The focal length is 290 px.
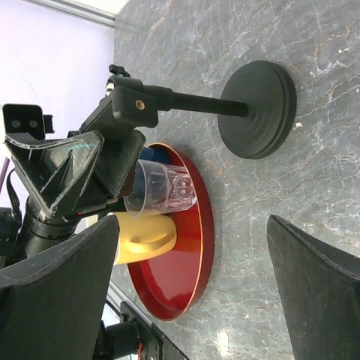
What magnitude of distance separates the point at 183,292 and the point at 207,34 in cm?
40.2

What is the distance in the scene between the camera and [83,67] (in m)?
0.830

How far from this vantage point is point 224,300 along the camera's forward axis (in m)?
0.390

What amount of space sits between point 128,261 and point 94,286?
34.7 centimetres

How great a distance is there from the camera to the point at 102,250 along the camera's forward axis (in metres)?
0.124

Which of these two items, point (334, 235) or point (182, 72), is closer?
point (334, 235)

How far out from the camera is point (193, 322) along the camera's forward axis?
17.86 inches

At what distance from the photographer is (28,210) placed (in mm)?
311

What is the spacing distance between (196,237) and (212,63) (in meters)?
0.257

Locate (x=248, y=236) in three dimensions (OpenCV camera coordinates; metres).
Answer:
(0.083, 0.069, 0.354)

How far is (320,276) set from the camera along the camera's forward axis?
8.5 cm

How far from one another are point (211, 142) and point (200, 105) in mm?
139

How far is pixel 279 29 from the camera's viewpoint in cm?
31.6

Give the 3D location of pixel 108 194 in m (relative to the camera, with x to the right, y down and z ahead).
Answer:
(-0.073, 0.015, 0.305)

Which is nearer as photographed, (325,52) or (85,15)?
(325,52)

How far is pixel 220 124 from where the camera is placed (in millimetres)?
379

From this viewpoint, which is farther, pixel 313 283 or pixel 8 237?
pixel 8 237
